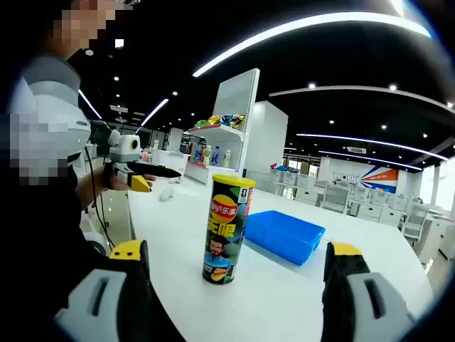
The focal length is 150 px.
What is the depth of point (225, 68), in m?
2.649
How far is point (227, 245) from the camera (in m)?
0.219
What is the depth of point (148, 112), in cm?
519.7
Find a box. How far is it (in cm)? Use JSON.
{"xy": [284, 235], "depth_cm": 35.2}
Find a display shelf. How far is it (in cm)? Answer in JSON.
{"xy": [220, 139], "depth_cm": 161.7}
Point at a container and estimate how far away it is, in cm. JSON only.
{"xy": [226, 231], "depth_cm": 21.7}
